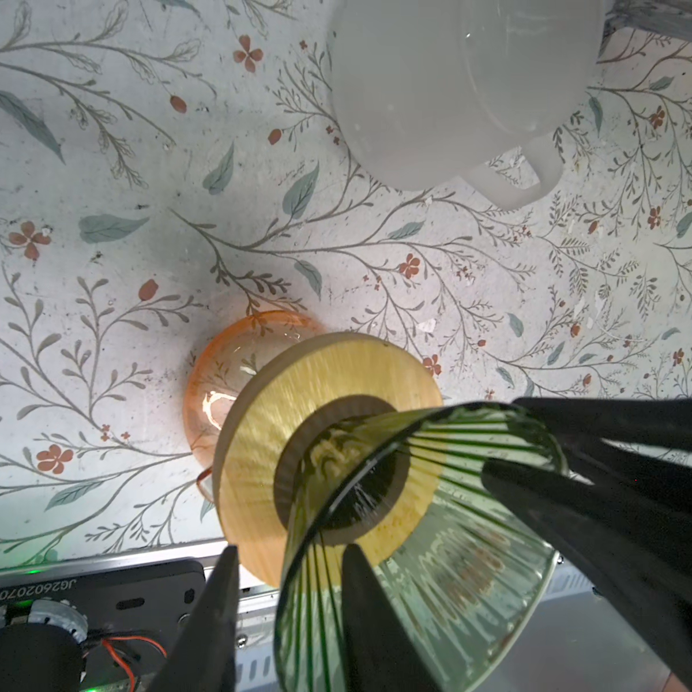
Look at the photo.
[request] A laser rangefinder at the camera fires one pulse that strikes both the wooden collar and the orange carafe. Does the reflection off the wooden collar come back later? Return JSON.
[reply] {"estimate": "no"}
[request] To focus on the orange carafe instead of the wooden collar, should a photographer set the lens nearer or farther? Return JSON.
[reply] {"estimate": "farther"}
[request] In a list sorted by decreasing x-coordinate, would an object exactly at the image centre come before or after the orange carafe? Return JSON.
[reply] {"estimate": "before"}
